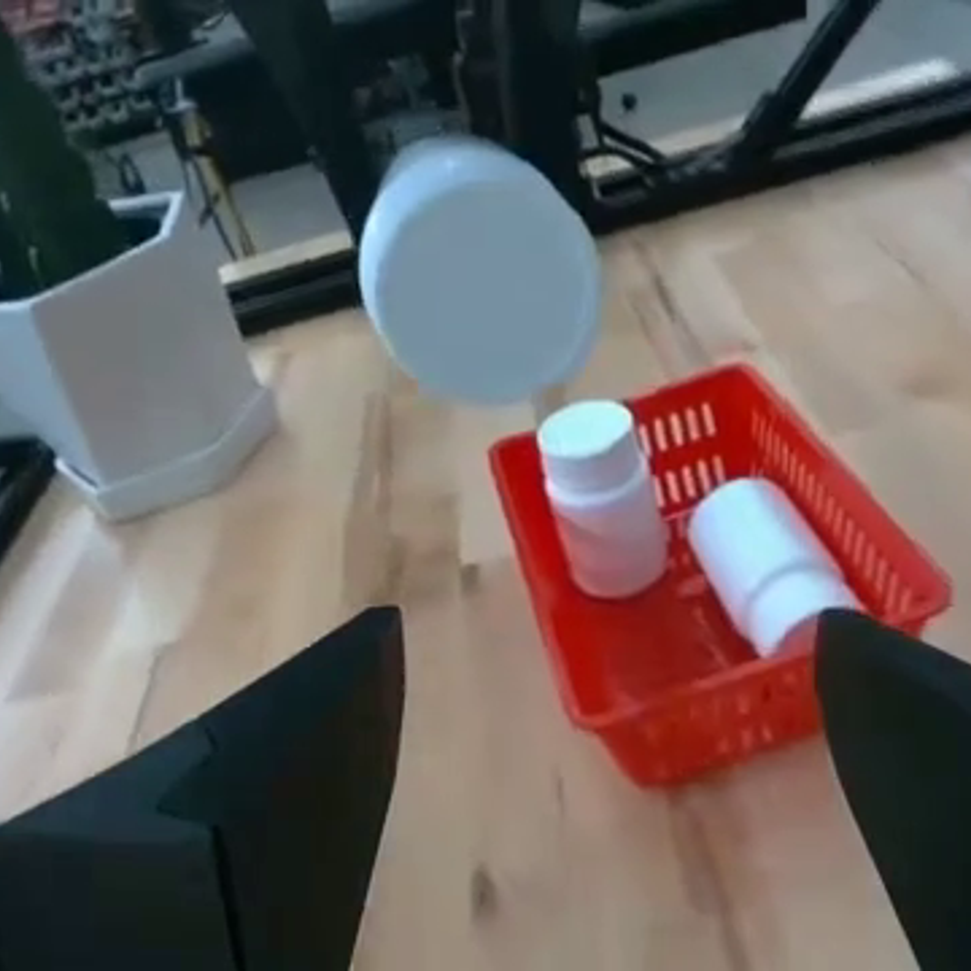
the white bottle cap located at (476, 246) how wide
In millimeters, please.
36

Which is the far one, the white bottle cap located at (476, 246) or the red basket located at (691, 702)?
red basket

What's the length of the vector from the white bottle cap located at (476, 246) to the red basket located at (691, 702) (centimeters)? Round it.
16

